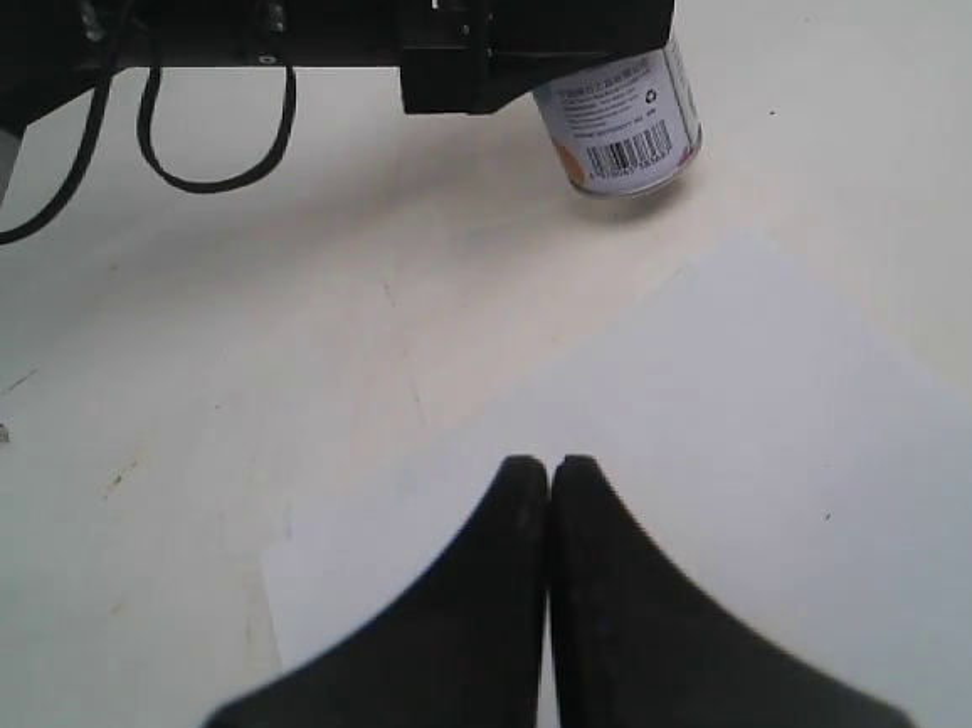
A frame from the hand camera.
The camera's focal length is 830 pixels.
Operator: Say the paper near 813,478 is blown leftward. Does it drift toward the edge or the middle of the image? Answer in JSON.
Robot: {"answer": "the middle"}
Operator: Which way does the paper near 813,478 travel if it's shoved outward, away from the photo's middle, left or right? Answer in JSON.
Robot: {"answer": "right"}
